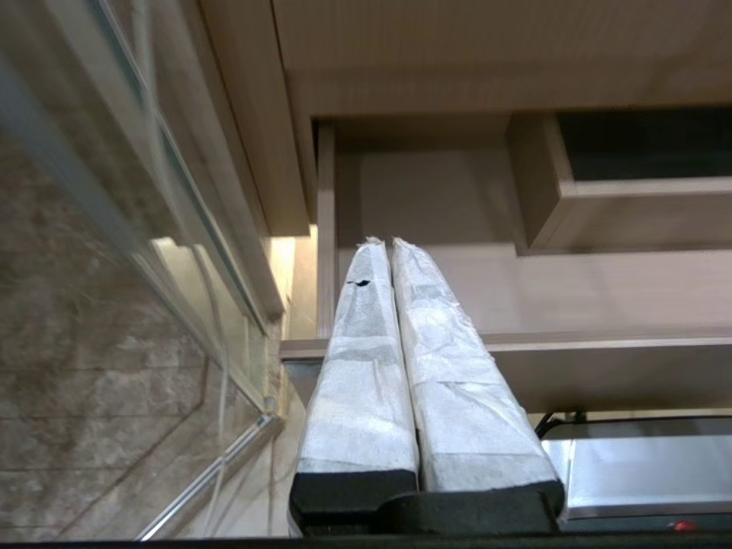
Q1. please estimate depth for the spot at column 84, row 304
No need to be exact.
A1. About 31 inches.

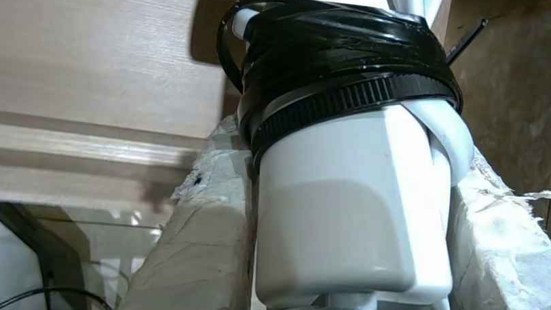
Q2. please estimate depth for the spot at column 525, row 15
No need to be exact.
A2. About 17 inches.

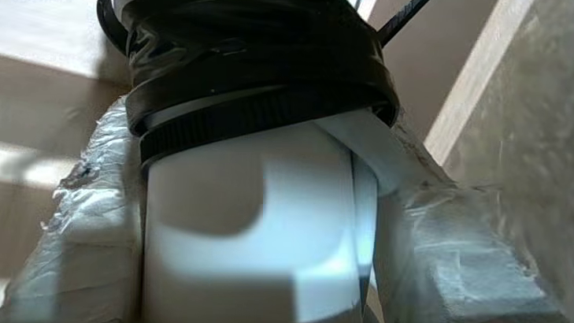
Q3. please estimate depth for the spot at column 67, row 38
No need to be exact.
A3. About 12 inches.

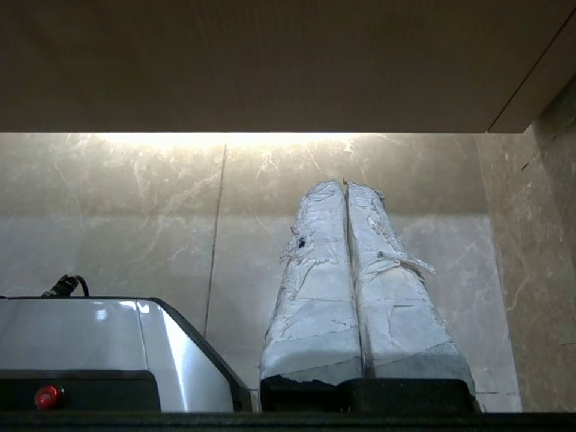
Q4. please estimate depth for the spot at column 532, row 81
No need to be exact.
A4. About 20 inches.

